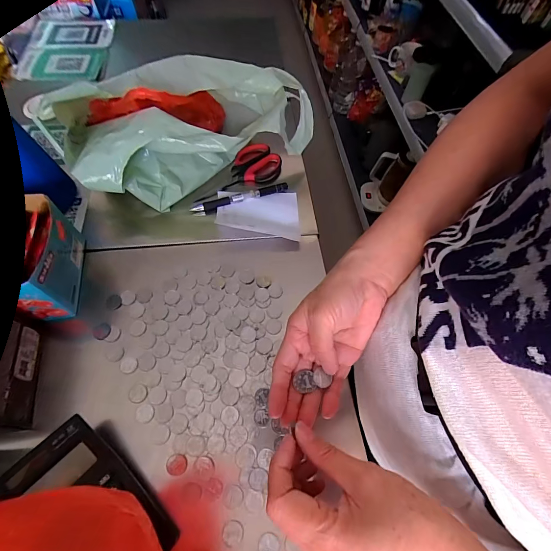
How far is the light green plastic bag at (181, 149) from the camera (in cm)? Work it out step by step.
Endpoints: (65, 162), (308, 96)
Actual span ~ 34.5 cm
Apparent span = sqrt((308 - 65)**2 + (162 - 96)**2) = 252 px
Focal length ~ 310 px
Distance from the camera = focal length * actual span / apparent span = 310 * 34.5 / 252 = 42.4 cm
